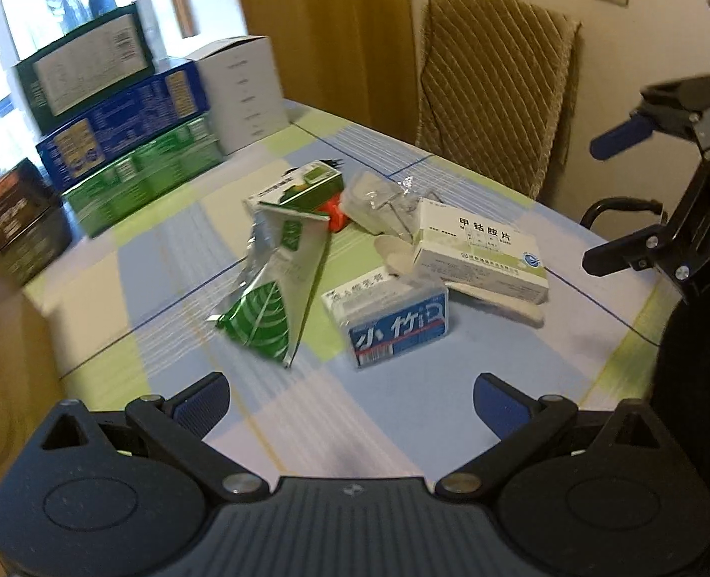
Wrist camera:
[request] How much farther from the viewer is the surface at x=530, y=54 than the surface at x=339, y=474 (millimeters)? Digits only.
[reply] 390
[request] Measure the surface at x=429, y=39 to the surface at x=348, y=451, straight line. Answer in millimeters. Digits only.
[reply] 951
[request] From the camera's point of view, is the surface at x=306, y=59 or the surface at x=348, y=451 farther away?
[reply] surface at x=306, y=59
